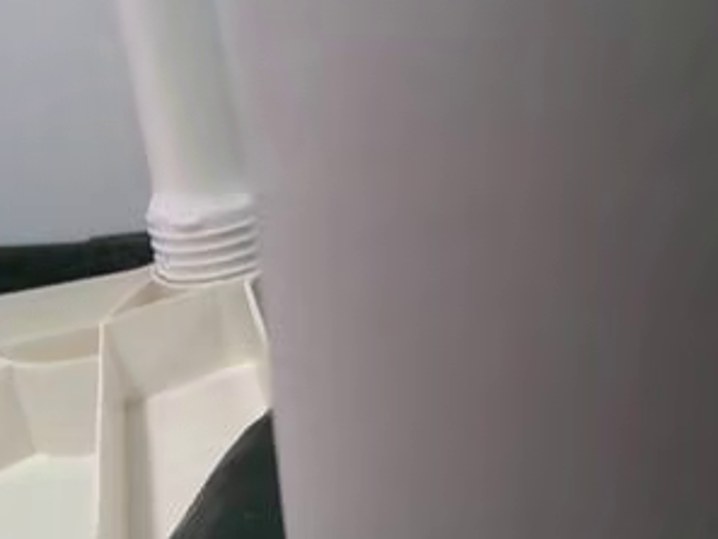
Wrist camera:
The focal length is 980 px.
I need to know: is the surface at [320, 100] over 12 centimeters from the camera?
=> no
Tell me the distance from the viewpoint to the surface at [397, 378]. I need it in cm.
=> 5.3 centimeters
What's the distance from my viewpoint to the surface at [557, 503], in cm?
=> 5.1 centimeters
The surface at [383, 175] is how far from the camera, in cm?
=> 5.0 centimeters
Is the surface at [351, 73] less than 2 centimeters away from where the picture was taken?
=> no
